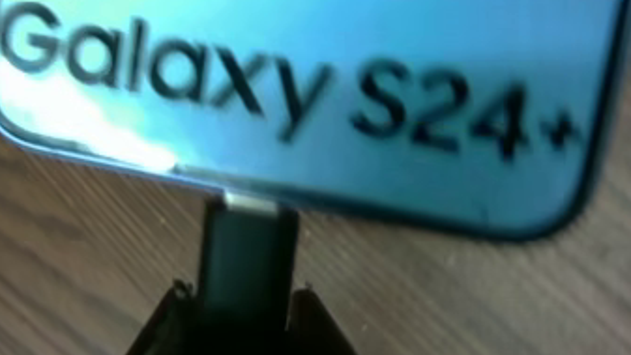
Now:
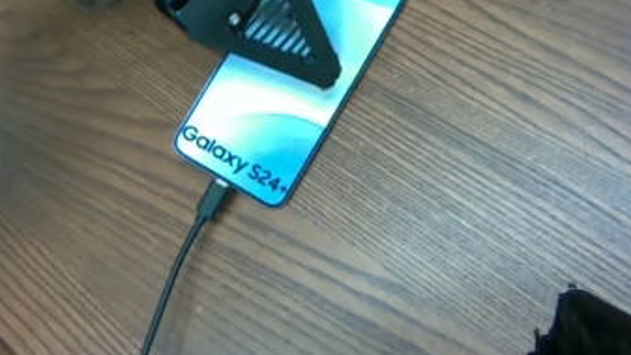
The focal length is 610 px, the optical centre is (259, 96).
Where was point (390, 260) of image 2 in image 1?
out of view
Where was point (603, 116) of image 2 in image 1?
out of view
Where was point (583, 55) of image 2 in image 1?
out of view
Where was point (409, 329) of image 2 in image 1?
out of view
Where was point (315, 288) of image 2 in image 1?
out of view
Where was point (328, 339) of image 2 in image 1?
out of view
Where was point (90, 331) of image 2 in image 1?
out of view
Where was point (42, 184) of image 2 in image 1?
out of view
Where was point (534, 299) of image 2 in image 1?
out of view
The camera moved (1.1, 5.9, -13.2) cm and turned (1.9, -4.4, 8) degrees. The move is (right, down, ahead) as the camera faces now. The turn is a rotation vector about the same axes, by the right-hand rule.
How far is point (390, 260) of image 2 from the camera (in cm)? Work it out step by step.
Match in image 1: out of view, so can't triangulate
Depth by eye: about 33.5 cm
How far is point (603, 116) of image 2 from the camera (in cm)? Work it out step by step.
Match in image 1: out of view, so can't triangulate
Depth by eye: about 31.8 cm
